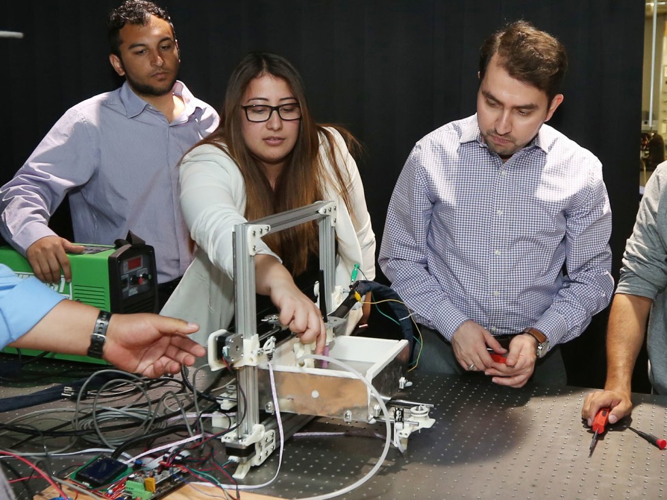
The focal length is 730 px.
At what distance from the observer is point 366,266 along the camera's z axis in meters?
2.04

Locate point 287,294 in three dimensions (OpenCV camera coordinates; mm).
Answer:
(-84, 82, 1346)

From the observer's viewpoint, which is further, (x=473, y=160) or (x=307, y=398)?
(x=473, y=160)

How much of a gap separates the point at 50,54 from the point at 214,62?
82cm

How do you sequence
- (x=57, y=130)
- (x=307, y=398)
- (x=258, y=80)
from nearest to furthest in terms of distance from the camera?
(x=307, y=398), (x=258, y=80), (x=57, y=130)

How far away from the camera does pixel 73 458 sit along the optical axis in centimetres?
140

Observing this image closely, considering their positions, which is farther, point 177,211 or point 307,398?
point 177,211

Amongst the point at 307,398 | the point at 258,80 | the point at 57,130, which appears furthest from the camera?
the point at 57,130

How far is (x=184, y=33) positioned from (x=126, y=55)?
0.53 metres

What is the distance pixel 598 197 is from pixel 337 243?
0.72m

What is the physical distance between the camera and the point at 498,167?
6.54 ft

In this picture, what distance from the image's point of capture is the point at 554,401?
64.2 inches

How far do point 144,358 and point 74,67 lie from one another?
7.83 ft

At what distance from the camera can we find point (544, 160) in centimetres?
198

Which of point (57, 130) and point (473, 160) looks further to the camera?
point (57, 130)

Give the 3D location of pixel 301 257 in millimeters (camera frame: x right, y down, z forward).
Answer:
(-80, 19, 1821)

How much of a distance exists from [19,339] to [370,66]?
208 cm

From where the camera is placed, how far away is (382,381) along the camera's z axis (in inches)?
54.2

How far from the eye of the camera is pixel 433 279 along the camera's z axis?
204 centimetres

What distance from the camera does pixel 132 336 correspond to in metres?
1.35

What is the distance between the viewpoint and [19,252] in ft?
6.73

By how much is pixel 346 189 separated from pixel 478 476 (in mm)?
875

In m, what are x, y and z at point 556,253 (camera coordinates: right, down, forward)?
(0.61, 0.01, 2.00)
